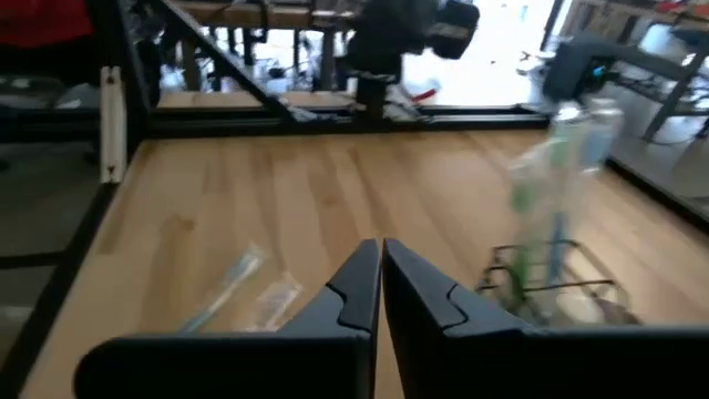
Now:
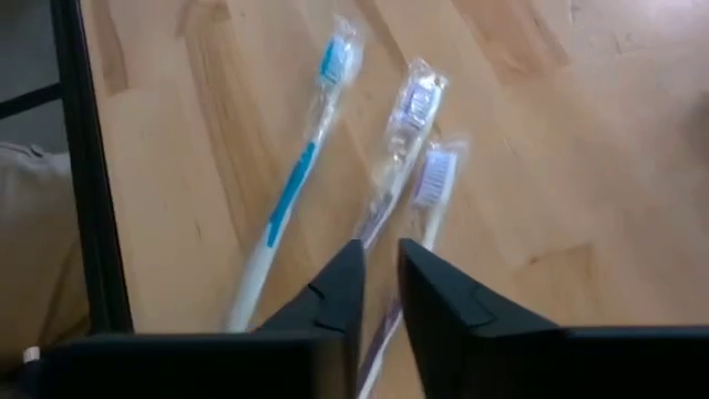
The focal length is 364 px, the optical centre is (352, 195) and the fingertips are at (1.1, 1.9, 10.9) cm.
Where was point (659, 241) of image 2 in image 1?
out of view
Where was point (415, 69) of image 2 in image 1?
[285, 278]
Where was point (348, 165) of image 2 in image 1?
[223, 326]
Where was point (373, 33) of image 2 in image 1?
[273, 254]
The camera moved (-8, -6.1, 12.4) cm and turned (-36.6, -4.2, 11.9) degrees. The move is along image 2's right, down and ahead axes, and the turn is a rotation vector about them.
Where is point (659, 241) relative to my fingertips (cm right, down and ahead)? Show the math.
Match in image 1: out of view, so can't triangulate
Depth ≈ 17.1 cm
Right of the camera ≈ 14.7 cm
Down from the camera ≈ 2.2 cm
Offset = (right, down, depth) - fingertips = (14.7, 2.2, 17.1) - (1.1, 1.9, 10.9) = (13.6, 0.3, 6.2) cm
Between the fingers? no
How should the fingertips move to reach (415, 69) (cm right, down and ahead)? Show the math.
Match in image 1: (285, 278)
Lens distortion: small
Without the rotation = (285, 278) rotated by (36.6, 4.2, -11.9) degrees = (304, 47)
Shift in x = 304 - 415 = -111 px
Pixels from centre = 304 - 352 = -48 px
Depth = (focal length * move right - pixels from centre * move ahead) / shift = (364 * (-8) - (-48) * 12.4) / (-111) = (-2912 - (-595.2)) / (-111) = -2316.8 / (-111) = 20.9 cm
Right of the camera = (x - centre x) * depth / focal length = (415 - 352) * 20.9 / 364 = 3.6 cm
Down from the camera = (y - centre y) * depth / focal length = (69 - 195) * 20.9 / 364 = -7.2 cm
Offset = (right, down, depth) - fingertips = (3.6, -7.2, 20.9) - (1.1, 1.9, 10.9) = (2.5, -9.1, 10.0) cm
Between the fingers? no
